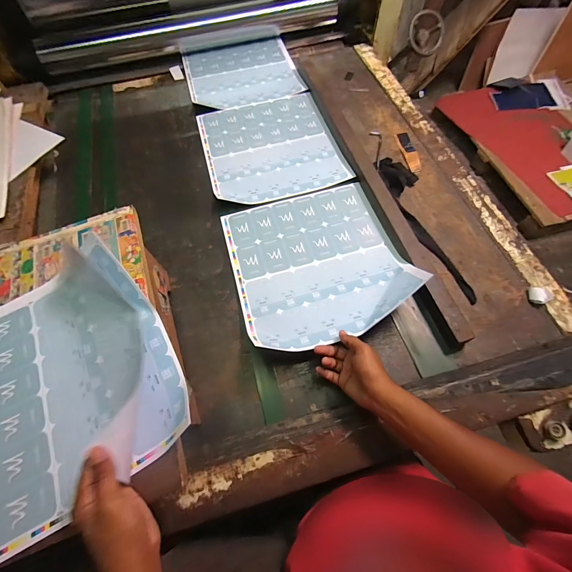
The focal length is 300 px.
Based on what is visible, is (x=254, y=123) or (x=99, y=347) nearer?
(x=99, y=347)

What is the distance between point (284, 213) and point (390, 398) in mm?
478

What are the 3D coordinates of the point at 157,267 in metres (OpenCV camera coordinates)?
(-0.265, -0.038, 0.625)

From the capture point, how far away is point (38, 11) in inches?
37.25

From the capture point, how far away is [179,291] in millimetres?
663

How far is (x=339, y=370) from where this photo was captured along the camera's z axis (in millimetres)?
541

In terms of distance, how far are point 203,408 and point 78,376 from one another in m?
0.20

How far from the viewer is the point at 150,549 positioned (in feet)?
1.04

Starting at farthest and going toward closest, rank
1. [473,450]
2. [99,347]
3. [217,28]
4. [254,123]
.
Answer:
[217,28], [254,123], [99,347], [473,450]

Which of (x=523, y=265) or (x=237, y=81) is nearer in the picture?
(x=523, y=265)

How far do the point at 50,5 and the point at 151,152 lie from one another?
0.63 metres

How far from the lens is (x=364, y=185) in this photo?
752 mm

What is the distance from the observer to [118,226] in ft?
1.92

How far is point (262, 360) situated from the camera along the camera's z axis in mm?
584

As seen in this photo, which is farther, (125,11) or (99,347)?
(125,11)

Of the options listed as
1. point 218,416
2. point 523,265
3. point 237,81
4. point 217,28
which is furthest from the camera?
point 217,28

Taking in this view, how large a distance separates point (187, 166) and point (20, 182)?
0.38 metres

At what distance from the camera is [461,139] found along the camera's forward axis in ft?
6.36

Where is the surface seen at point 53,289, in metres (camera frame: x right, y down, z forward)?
(-0.399, 0.006, 0.519)

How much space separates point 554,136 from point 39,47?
249.2 centimetres

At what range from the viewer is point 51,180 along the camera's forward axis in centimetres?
81.6

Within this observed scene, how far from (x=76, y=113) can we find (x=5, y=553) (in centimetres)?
109.0

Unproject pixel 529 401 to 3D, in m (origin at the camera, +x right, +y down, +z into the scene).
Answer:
(0.416, 0.198, 0.519)
